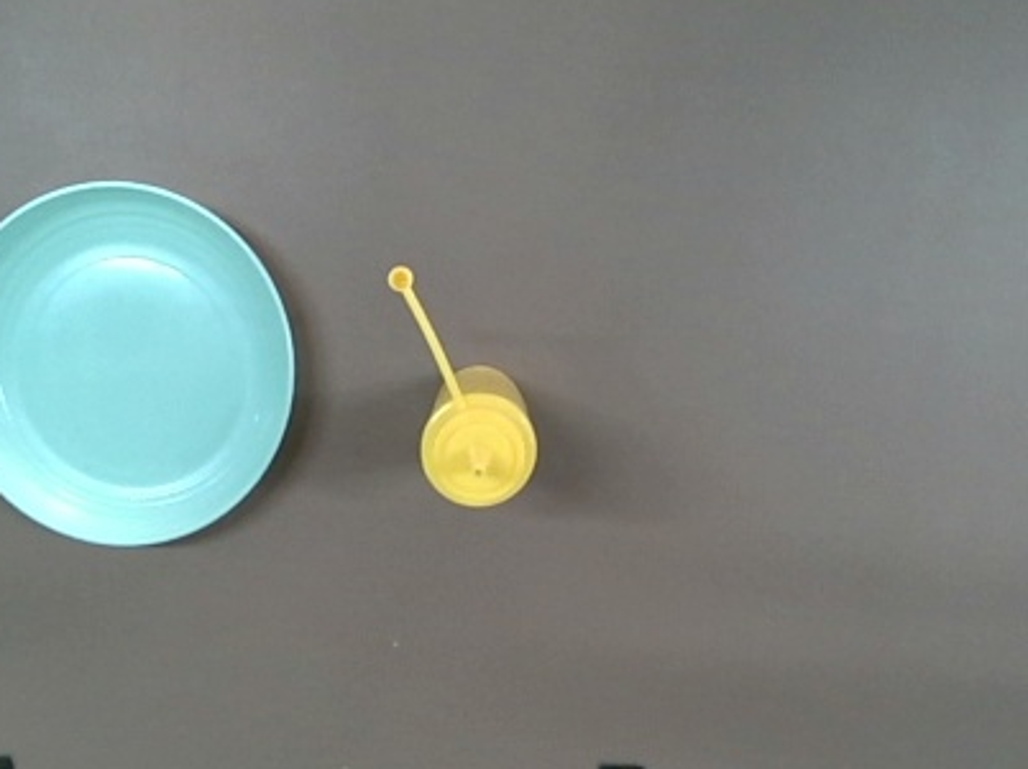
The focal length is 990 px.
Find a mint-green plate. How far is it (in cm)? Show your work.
Location: (113, 338)
Endpoints: (117, 182), (117, 545)
Size in pixels = 545 - 182 = 363 px
True size ≈ 20.0 cm
Distance = focal length * true size / size in pixels = 990 * 20.0 / 363 = 54.5 cm
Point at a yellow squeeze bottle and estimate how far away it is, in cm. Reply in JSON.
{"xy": [479, 448], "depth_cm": 39.7}
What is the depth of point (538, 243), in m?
0.533
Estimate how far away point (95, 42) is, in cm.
54.3
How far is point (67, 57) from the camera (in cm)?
54.6
